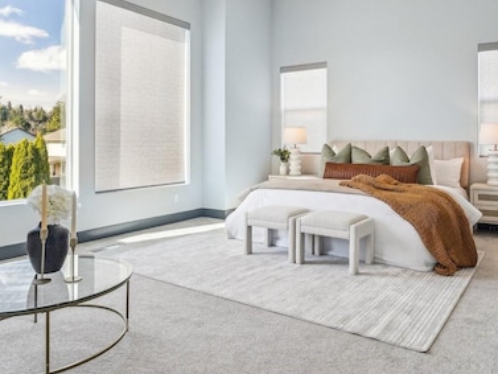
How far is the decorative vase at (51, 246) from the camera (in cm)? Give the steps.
Edges: (50, 224), (49, 274)
Real size ≈ 24.8 cm
Apparent size = √((50 − 49)² + (274 − 224)²) = 50 px
Focal length ≈ 460 px
Depth = focal length × real size / apparent size = 460 × 24.8 / 50 = 228.2 cm
